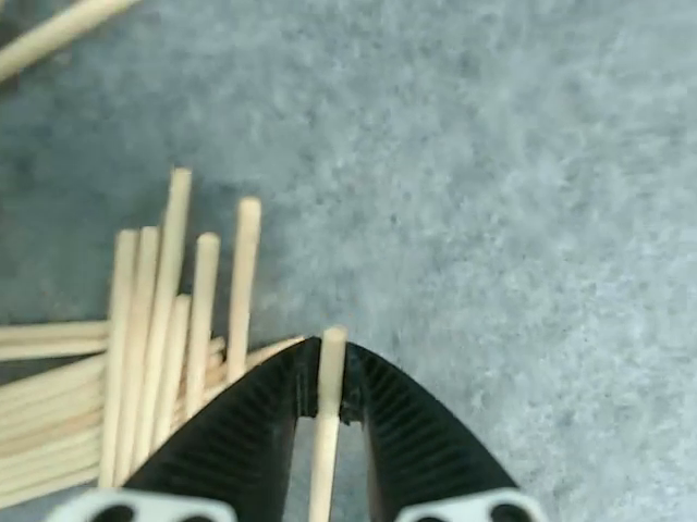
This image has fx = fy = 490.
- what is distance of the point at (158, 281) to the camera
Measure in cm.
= 14.8
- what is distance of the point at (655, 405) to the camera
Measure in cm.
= 17.1
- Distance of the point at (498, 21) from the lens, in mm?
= 116
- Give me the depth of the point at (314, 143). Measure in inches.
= 5.2
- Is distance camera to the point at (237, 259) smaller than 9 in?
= yes
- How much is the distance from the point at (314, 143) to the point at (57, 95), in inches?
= 2.6
